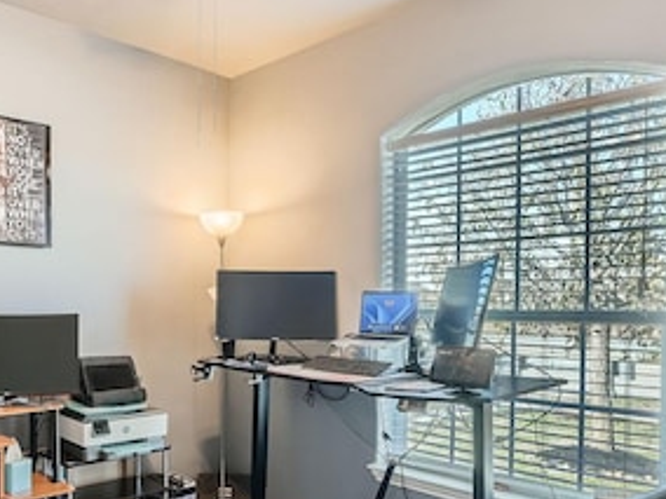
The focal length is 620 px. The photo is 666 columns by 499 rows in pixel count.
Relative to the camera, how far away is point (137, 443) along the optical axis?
2812 mm

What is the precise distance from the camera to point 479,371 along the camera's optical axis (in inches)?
90.9

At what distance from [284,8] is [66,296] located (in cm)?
179

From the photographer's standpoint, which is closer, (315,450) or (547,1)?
(547,1)

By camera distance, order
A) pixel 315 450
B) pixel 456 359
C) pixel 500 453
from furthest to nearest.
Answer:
pixel 315 450 → pixel 500 453 → pixel 456 359

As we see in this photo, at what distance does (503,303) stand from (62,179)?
2198mm

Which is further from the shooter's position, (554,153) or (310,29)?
(310,29)

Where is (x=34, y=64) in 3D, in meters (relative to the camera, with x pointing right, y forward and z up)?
(-1.50, 2.98, 0.93)

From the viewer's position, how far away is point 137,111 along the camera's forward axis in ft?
11.3

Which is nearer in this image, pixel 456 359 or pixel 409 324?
pixel 456 359

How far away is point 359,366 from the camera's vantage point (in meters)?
2.66

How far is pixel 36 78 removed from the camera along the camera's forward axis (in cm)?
299

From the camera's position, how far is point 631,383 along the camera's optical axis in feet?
8.25

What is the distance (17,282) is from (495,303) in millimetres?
2232

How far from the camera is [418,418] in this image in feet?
10.2

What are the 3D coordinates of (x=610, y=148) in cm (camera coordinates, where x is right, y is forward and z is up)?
(99, 263, 36)

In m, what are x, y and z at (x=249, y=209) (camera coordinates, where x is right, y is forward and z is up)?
(-0.53, 3.77, 0.23)

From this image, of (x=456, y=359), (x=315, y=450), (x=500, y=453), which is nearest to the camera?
(x=456, y=359)

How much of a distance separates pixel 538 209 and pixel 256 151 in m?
1.68

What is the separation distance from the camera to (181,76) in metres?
3.70

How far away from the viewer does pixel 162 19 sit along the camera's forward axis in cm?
314

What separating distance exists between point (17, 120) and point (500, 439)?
2686mm

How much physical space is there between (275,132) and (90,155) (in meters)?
1.08
